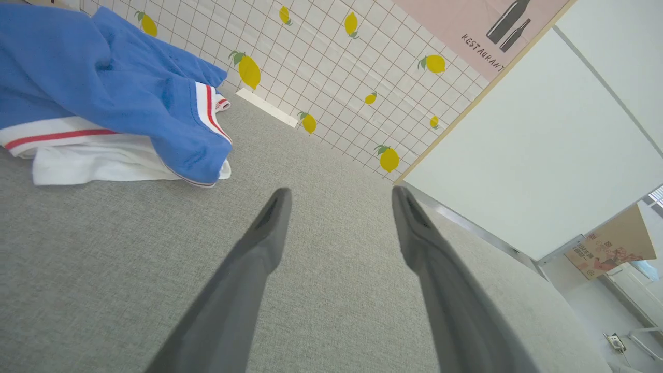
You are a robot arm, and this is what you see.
Please verify whether the lens is less than 30 cm from the surface at [193, 160].
Answer:
yes
From the viewpoint of this shot, is the surface at [436, 150] under 230 cm away?
Answer:
yes
Say which is more distant from the camera: the surface at [348, 307] or the surface at [408, 33].
Answer:
surface at [408, 33]
In this image, which is closer: the surface at [87, 231] or the surface at [426, 134]?
Answer:
surface at [87, 231]
